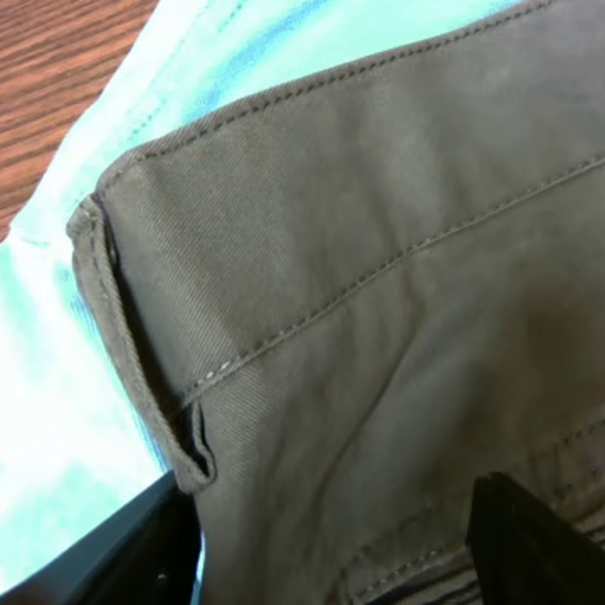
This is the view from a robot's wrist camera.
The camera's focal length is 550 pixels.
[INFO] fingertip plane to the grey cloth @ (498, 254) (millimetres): 44
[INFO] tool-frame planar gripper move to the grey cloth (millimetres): 37 right, then 30 up
